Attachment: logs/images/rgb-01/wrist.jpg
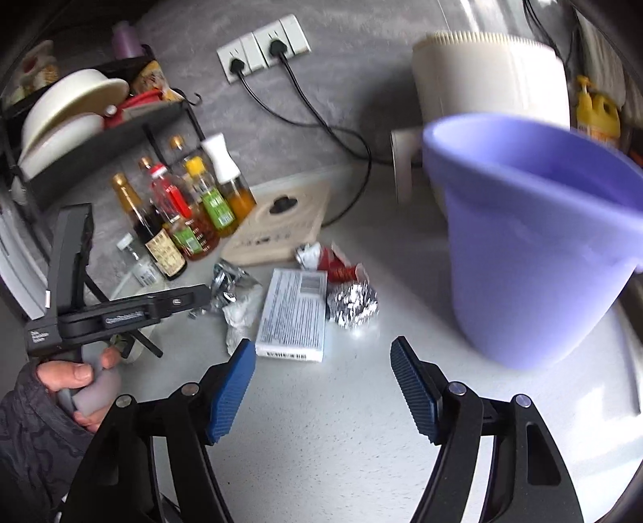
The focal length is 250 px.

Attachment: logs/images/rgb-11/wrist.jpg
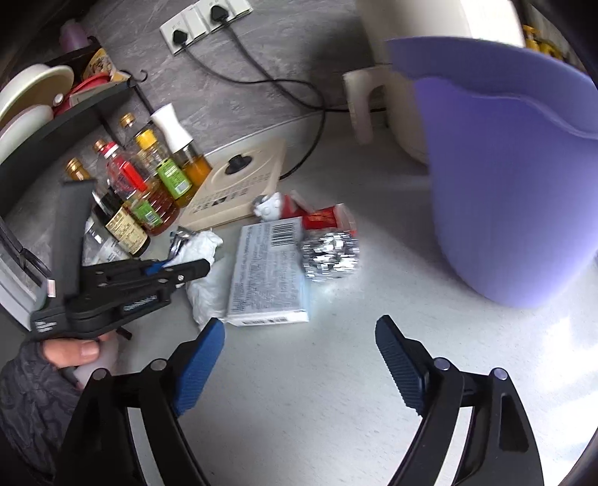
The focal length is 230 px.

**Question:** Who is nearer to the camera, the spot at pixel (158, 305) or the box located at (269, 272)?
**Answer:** Should be the spot at pixel (158, 305).

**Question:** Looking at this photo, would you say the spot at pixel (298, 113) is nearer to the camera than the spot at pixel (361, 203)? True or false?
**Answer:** false

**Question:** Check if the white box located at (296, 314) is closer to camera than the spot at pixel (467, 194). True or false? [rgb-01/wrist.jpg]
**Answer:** false

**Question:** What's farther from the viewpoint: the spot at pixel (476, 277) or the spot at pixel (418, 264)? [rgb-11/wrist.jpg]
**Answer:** the spot at pixel (418, 264)

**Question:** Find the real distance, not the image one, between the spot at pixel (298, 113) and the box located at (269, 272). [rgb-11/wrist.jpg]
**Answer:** Around 35.6 cm.

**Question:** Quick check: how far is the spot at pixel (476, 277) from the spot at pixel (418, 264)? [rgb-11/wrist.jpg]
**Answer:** It comes to 5.5 cm.

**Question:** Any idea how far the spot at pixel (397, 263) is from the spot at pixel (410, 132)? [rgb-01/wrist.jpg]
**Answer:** About 18.0 cm, straight-line.

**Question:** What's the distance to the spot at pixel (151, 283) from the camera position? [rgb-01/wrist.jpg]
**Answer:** Around 43.7 cm.

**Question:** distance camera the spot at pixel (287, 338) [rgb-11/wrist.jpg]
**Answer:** Approximately 17.7 cm.

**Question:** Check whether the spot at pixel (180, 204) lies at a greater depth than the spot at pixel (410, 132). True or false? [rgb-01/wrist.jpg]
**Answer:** true

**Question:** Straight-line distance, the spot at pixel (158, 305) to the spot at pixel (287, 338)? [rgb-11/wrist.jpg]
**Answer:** roughly 10.3 cm

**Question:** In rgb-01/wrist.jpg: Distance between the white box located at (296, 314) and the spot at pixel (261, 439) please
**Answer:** Close to 12.7 cm.

